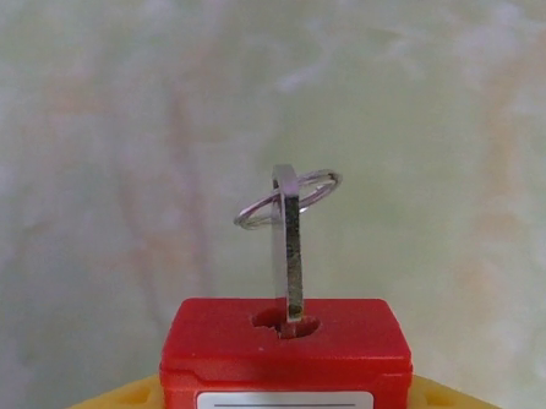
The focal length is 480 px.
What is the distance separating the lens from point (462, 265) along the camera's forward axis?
0.130 metres

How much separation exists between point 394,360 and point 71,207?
0.139 m

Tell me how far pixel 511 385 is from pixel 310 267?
62mm

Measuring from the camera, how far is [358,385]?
7.0cm

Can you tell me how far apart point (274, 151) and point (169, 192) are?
0.126 ft

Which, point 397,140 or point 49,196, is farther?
point 49,196

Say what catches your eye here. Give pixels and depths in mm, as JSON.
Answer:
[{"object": "red padlock", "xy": [285, 352], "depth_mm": 71}]

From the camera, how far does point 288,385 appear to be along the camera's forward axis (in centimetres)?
7.0

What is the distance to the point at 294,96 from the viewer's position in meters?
0.155

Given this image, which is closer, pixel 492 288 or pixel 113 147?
pixel 492 288

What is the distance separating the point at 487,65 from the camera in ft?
0.455

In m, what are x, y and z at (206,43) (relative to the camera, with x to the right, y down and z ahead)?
(-0.023, -0.056, 0.169)

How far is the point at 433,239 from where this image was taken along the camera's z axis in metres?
0.134

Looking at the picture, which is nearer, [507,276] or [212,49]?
[507,276]

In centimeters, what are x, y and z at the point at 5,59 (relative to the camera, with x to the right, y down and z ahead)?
(-10.8, -5.9, 19.7)

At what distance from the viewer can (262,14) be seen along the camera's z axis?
0.540 ft

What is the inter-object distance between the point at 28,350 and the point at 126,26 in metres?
0.122

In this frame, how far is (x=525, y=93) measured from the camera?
0.134m
